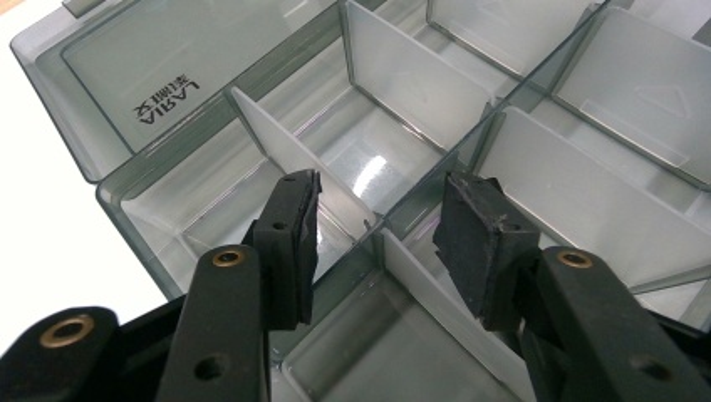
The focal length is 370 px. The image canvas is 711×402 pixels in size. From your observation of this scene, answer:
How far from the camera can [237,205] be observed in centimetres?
14.0

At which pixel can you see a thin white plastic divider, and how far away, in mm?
[289,154], 112 mm

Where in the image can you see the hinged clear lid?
[158,51]

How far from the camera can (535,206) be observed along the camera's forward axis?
4.72 inches

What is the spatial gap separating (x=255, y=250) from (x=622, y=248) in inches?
3.96

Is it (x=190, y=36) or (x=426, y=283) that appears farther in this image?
(x=190, y=36)

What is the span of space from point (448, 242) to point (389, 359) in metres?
0.046

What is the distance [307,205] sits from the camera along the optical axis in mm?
81

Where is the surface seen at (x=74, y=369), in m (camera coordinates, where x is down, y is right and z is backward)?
(0.020, -0.033, -0.043)

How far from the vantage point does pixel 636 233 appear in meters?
0.094

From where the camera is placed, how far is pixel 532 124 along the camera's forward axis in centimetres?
9.4

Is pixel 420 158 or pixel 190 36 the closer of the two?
pixel 420 158

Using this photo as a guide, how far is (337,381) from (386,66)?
0.106 metres

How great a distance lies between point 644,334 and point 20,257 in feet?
0.637

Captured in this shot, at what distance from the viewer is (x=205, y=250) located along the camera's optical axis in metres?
0.134

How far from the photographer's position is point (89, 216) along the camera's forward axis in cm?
14.6

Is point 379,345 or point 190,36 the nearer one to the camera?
point 379,345

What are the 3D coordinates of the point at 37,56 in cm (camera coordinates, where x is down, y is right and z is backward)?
(-7.5, -16.4, -18.6)

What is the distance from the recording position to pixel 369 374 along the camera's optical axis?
11.3cm
